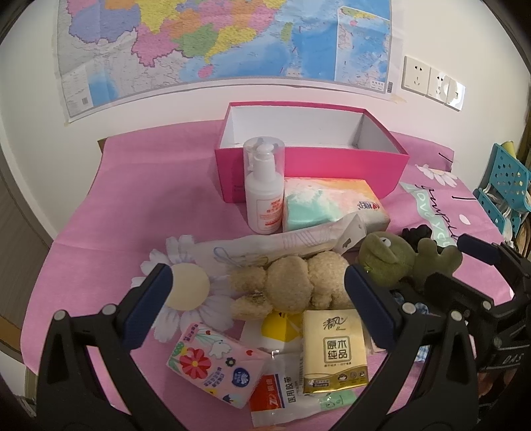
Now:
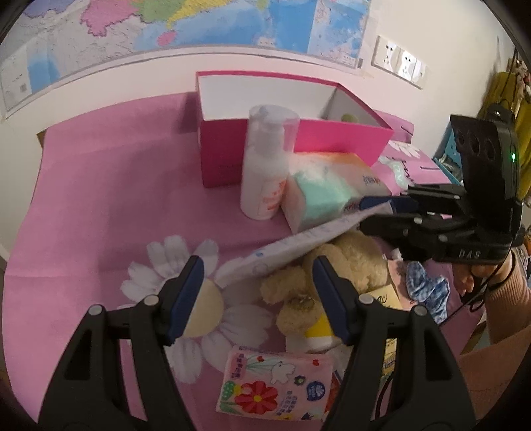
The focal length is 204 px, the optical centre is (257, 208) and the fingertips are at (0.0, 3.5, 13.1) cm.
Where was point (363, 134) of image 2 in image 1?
[375, 160]
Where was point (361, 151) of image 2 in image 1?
[371, 177]
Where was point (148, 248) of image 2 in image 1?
[167, 240]
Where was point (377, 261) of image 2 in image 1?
[340, 282]
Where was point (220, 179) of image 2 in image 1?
[236, 196]
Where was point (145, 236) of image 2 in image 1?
[169, 231]
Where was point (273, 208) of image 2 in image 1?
[272, 224]
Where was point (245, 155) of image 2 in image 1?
[245, 178]
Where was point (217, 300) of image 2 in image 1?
[205, 288]
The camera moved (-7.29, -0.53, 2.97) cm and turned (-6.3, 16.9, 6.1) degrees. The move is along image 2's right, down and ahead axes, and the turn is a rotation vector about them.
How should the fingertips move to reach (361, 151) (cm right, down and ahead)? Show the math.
In image 1: (371, 177)
Lens distortion: large, but it has little effect on this depth
With the camera's turn undone = (371, 177) rotated by (6.3, -16.9, -6.1) degrees = (299, 150)
Shift in x = 299 - 361 = -62 px
Pixels from centre = 299 - 257 = 42 px
Depth = (focal length * move right - pixels from centre * move ahead) / shift = (204 * (-7.29) - 42 * 2.97) / (-62) = (-1487.16 - 124.74) / (-62) = -1611.9 / (-62) = 26.0 cm
Right of the camera ~ 15.0 cm
Down from the camera ~ -8.2 cm
From the fingertips = (right, down, depth) - fingertips = (15.0, -8.2, 26.0) - (0.0, 3.5, 13.1) = (15.0, -11.7, 12.9) cm
Between the fingers? no
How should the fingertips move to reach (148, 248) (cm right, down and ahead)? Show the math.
In image 1: (167, 240)
Lens distortion: large, but it has little effect on this depth
With the camera's turn undone = (167, 240) rotated by (6.3, -16.9, -6.1) degrees = (88, 236)
Shift in x = 88 - 148 = -60 px
Pixels from centre = 88 - 257 = -169 px
Depth = (focal length * move right - pixels from centre * move ahead) / shift = (204 * (-7.29) - (-169) * 2.97) / (-60) = (-1487.16 - (-501.93)) / (-60) = -985.23 / (-60) = 16.4 cm
Right of the camera ~ -9.9 cm
Down from the camera ~ 3.6 cm
From the fingertips = (right, down, depth) - fingertips = (-9.9, 3.6, 16.4) - (0.0, 3.5, 13.1) = (-9.9, 0.1, 3.3) cm
Between the fingers? no
